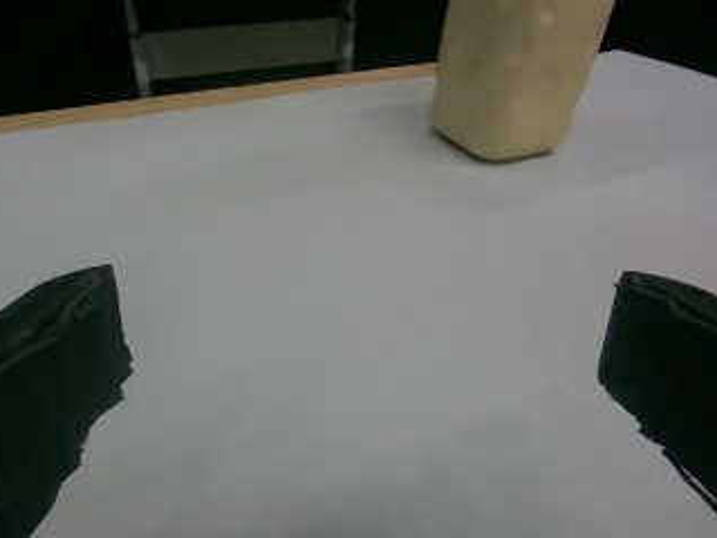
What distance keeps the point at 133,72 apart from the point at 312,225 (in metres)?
1.574

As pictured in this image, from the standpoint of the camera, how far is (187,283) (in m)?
0.230

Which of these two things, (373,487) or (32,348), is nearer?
(32,348)

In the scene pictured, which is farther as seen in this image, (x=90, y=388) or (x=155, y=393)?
(x=155, y=393)

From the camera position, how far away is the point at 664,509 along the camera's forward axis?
0.541 ft

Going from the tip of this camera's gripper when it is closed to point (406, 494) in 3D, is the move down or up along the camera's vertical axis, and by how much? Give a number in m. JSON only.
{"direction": "down", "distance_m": 0.066}

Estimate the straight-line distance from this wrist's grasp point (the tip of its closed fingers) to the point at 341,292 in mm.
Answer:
121

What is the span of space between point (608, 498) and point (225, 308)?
16.3 centimetres

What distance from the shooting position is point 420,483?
0.535 feet

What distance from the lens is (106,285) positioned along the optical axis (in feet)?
0.258

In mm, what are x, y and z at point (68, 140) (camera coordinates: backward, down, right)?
(-344, -96, -217)

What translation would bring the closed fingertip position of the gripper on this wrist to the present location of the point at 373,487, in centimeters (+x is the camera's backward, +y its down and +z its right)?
(-4.6, 6.4, 0.5)

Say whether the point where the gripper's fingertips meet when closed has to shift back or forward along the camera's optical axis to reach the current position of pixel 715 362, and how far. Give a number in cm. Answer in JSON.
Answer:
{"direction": "back", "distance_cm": 4.2}

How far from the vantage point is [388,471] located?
0.542ft

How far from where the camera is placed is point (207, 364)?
19.3 cm

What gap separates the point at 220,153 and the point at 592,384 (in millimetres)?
272

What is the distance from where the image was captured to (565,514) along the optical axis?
0.526ft

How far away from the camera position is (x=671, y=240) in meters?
0.294

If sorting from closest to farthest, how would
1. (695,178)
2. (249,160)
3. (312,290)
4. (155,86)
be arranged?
(312,290) → (249,160) → (695,178) → (155,86)

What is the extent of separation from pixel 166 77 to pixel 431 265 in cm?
167.3

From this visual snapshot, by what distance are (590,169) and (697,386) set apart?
12.72 inches

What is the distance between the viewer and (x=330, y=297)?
23.2 cm

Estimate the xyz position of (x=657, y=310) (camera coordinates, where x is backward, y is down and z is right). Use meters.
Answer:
(-0.081, 0.007, 0.047)

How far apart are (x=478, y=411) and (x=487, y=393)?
0.010 metres

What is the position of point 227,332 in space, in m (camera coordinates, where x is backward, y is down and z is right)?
(-0.207, 0.028, -0.057)

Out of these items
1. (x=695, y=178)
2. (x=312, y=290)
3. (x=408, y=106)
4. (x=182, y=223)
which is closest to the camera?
(x=312, y=290)
